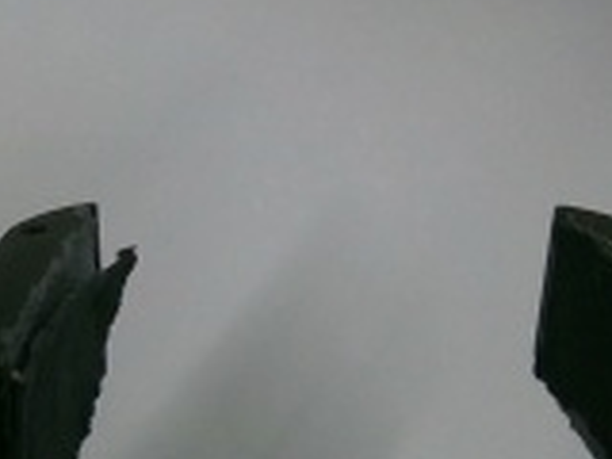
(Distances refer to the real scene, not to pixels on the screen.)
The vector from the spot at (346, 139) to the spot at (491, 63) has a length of 58 millimeters.
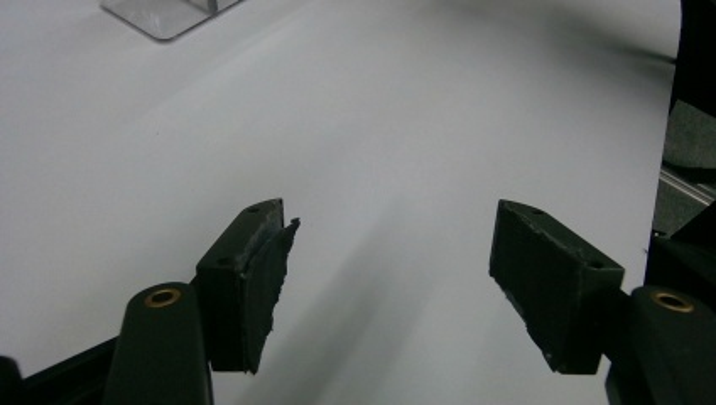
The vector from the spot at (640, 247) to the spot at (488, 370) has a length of 130 millimeters.
